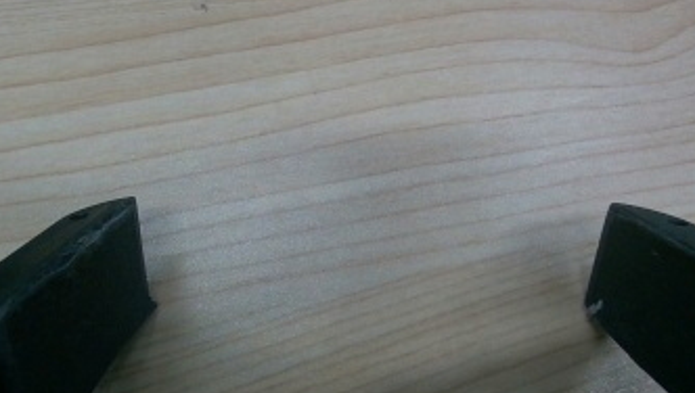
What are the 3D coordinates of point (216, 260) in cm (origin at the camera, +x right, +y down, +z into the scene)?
(-3.4, 1.7, 11.7)

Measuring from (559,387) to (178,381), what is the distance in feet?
0.302

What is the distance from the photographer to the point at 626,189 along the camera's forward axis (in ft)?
0.445

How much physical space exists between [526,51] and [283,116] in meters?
0.083

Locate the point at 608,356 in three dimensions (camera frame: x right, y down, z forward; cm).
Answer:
(6.5, 4.0, 11.6)

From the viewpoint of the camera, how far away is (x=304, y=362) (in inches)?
4.30

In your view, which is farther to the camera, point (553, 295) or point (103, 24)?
point (103, 24)

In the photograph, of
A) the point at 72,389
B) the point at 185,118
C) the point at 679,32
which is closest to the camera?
the point at 72,389

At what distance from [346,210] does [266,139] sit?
1.25 inches

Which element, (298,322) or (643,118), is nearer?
(298,322)

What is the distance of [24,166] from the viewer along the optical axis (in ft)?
0.403

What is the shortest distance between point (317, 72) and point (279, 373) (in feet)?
0.291

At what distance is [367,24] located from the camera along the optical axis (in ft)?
0.497

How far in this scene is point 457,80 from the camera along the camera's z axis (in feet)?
0.477

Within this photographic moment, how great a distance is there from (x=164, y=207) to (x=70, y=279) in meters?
0.058

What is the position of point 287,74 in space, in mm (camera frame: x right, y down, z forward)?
(-19, -38, 141)

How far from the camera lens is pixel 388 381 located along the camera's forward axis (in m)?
0.109

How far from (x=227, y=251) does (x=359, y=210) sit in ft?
0.122

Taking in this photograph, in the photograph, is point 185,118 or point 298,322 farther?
point 185,118

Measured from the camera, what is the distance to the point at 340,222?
0.405 feet

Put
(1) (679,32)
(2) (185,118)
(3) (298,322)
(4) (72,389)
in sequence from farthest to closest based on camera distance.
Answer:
(1) (679,32)
(2) (185,118)
(3) (298,322)
(4) (72,389)

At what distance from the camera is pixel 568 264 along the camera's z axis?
0.409 feet

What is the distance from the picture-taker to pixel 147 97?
13.4cm
